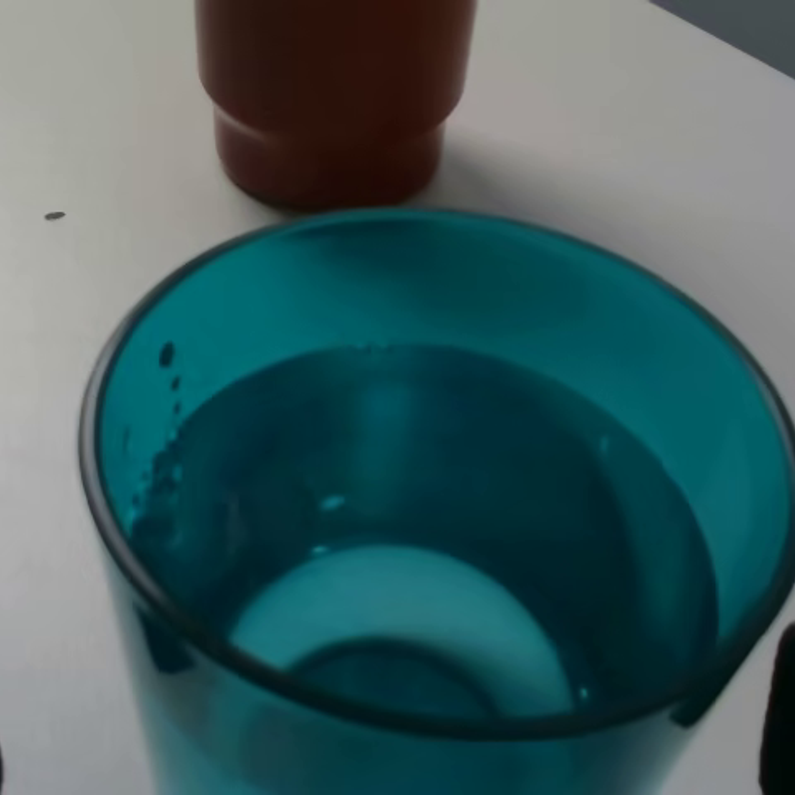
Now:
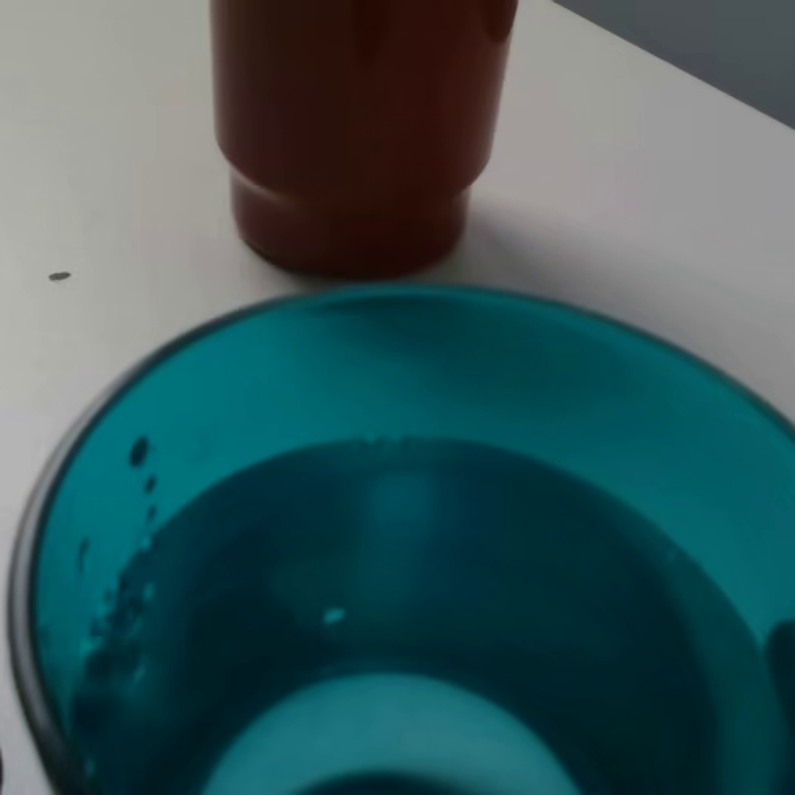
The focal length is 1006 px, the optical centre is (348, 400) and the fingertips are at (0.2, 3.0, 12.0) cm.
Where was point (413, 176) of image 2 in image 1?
[391, 111]
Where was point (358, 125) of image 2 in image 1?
[338, 63]
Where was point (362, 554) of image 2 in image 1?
[356, 448]
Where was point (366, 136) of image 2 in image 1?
[346, 74]
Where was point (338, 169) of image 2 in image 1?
[320, 106]
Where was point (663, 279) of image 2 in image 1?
[629, 203]
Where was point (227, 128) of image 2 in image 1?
[211, 70]
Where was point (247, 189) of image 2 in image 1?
[232, 128]
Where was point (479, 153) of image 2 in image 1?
[453, 89]
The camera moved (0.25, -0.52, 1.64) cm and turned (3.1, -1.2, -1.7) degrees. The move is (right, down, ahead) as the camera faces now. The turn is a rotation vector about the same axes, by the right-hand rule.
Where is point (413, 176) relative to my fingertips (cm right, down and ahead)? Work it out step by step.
Match in image 1: (391, 111)
Lens distortion: small
Corrected for the turn = (391, 111) rotated by (-3.1, 1.2, 1.7) degrees = (419, 170)
Shift in x = 419 - 413 = 6 px, too small to triangulate
Estimated depth ≈ 25.8 cm
Right of the camera = (x - centre x) * depth / focal length = (413 - 348) * 25.8 / 1006 = 1.7 cm
Down from the camera = (y - centre y) * depth / focal length = (176 - 400) * 25.8 / 1006 = -5.7 cm
Offset = (right, down, depth) - fingertips = (1.7, -5.7, 25.8) - (0.2, 3.0, 12.0) = (1.5, -8.7, 13.8) cm
Between the fingers? no
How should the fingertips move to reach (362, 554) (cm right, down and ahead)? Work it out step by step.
Match in image 1: (356, 448)
Lens distortion: small
Corrected for the turn = (356, 448) rotated by (-3.1, 1.2, 1.7) degrees = (375, 503)
Shift in y = 503 - 554 = -51 px
Pixels from centre = 503 - 400 = 103 px
Depth = (focal length * move down - pixels from centre * move ahead) / shift = (1006 * (-0.52) - 103 * 1.64) / (-51) = (-523.12 - 168.92) / (-51) = -692.04 / (-51) = 13.6 cm
Right of the camera = (x - centre x) * depth / focal length = (362 - 348) * 13.6 / 1006 = 0.2 cm
Down from the camera = (y - centre y) * depth / focal length = (554 - 400) * 13.6 / 1006 = 2.1 cm
Offset = (right, down, depth) - fingertips = (0.2, 2.1, 13.6) - (0.2, 3.0, 12.0) = (0.0, -0.9, 1.6) cm
Between the fingers? no
